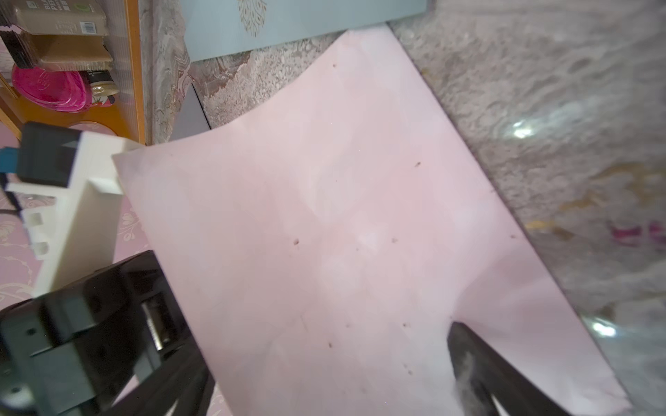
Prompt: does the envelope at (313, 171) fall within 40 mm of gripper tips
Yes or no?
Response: no

